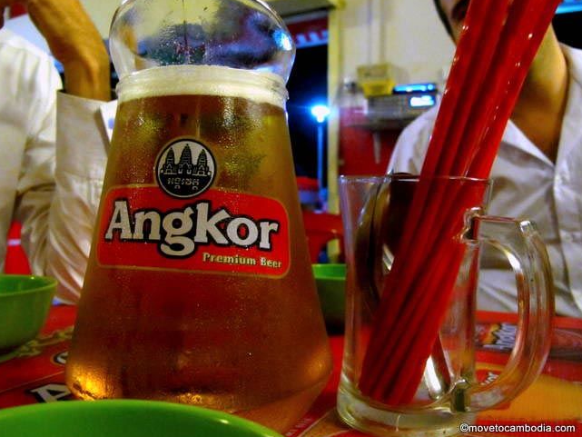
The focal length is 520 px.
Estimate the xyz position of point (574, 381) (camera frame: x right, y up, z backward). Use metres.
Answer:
(0.25, -0.14, -0.45)

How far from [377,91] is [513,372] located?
2.57m

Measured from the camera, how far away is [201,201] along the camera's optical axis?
0.30m

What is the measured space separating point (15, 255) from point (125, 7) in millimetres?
2838

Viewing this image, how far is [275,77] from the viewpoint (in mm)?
341

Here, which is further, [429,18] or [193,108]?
[429,18]

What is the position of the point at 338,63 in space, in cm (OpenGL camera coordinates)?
(27, 89, -295)

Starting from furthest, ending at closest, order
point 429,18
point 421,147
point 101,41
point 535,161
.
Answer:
point 429,18 → point 421,147 → point 535,161 → point 101,41

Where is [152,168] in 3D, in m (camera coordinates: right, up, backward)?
(-0.08, 0.03, -0.31)

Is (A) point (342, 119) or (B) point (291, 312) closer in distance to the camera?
(B) point (291, 312)

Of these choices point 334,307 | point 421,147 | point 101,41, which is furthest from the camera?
point 421,147

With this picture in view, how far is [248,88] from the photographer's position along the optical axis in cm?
32

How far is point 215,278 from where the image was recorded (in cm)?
29

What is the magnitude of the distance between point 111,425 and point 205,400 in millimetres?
79

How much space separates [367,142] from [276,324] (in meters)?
2.76

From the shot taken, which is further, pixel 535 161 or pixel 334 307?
pixel 535 161

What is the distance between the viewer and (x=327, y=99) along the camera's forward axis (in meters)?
3.06

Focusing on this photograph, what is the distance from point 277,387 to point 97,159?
682 mm

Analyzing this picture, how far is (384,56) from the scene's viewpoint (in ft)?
9.28

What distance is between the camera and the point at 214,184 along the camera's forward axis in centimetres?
30

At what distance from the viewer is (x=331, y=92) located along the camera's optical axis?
3.00 metres

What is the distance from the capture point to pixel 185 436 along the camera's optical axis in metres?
0.20

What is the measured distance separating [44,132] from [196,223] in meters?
1.02
